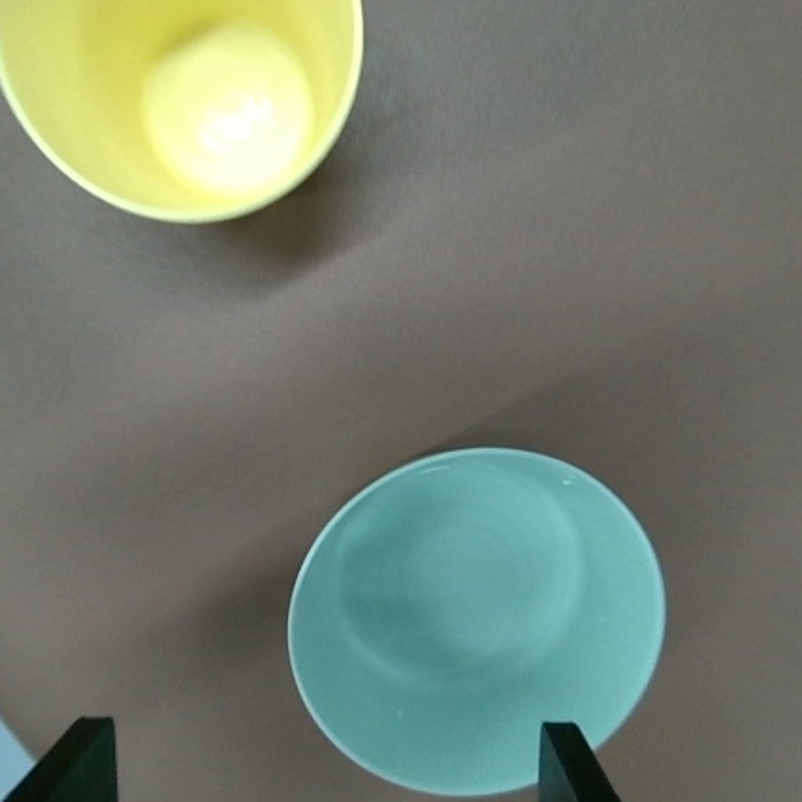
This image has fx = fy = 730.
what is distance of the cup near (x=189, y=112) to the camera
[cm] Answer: 22.4
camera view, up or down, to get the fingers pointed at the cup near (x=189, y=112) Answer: up
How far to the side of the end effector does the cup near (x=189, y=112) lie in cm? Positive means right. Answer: -4.8
